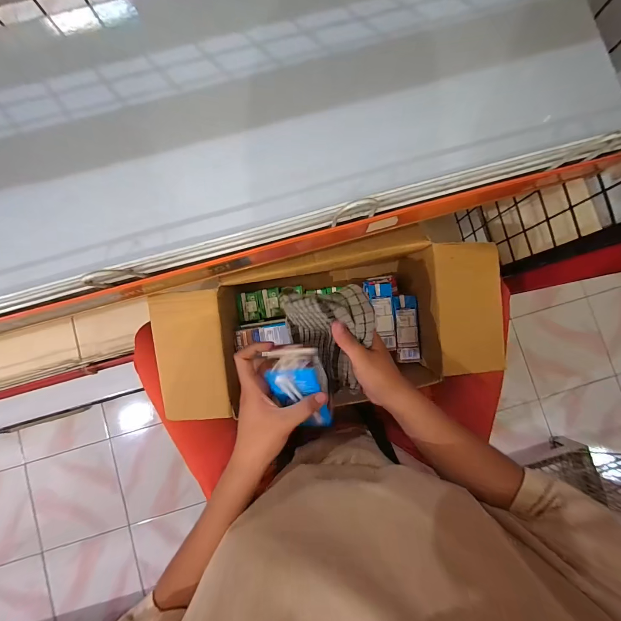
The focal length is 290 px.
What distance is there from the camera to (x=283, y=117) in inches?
11.68

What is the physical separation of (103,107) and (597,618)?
0.579 meters

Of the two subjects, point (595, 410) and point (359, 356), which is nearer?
point (359, 356)

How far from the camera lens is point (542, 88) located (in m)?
0.301

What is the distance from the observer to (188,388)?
425 mm

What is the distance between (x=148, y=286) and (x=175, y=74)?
0.226m

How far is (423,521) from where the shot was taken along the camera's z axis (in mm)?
239

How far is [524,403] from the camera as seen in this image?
104.0 centimetres

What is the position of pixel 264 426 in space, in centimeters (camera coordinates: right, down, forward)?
(-4.7, 11.9, 30.2)

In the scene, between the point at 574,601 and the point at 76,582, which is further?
the point at 76,582

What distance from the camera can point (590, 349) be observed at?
3.504 ft

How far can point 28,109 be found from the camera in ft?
1.021

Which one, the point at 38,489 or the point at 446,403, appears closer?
the point at 446,403

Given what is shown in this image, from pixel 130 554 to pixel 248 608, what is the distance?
111.2 centimetres

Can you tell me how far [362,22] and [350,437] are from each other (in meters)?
0.523

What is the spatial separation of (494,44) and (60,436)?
1492mm

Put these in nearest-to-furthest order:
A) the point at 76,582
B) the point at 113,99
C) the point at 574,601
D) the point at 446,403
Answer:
the point at 574,601
the point at 113,99
the point at 446,403
the point at 76,582

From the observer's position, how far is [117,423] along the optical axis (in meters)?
1.069

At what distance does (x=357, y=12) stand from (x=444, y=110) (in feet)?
0.479

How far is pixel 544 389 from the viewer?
103.1 cm

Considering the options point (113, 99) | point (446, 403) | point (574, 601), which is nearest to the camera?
point (574, 601)

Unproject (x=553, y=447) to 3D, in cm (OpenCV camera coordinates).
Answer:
(83.1, 47.1, 100.8)

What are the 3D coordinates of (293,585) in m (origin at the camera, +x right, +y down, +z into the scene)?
(-0.012, 0.197, 0.211)
